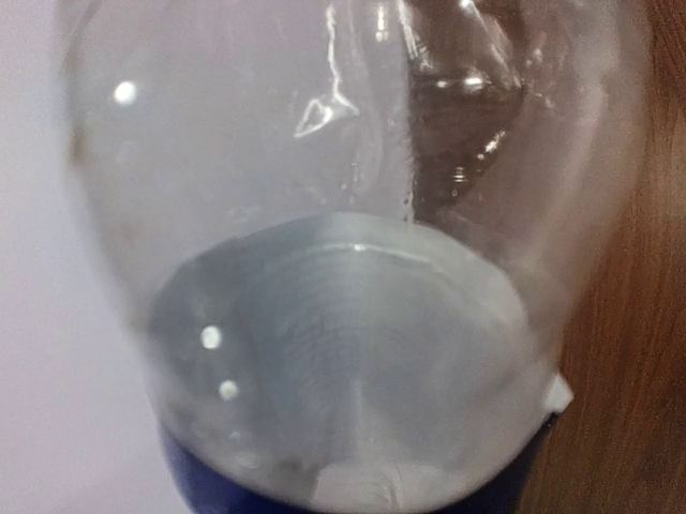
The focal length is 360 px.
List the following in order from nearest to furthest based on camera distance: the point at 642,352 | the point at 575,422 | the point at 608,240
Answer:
the point at 642,352, the point at 608,240, the point at 575,422

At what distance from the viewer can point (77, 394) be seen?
398mm

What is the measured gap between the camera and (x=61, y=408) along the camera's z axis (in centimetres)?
38.4

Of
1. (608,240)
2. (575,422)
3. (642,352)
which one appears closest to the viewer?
(642,352)

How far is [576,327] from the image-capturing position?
1.113 feet

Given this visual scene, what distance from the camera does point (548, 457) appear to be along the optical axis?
0.357 m

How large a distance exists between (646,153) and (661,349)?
0.187 meters

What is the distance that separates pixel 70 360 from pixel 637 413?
70.2 cm

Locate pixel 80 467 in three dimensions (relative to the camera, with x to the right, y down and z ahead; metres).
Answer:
(-0.418, 0.308, 0.388)

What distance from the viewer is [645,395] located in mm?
259

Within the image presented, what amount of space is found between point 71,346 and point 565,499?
0.687m

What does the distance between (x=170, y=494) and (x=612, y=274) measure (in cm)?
67.7

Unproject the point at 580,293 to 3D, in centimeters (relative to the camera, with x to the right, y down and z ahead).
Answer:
(24.8, 2.8, 33.8)

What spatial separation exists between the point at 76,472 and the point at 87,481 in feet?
0.072

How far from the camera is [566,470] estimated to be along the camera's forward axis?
332mm

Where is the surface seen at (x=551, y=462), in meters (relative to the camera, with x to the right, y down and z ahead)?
(0.245, 0.238, 0.353)

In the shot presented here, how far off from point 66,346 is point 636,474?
724mm

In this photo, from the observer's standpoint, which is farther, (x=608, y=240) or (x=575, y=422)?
(x=575, y=422)

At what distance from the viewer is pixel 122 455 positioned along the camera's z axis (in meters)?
0.424

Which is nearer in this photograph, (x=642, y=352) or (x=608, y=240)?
(x=642, y=352)

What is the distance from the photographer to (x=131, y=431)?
0.433 meters

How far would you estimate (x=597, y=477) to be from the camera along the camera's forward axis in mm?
294
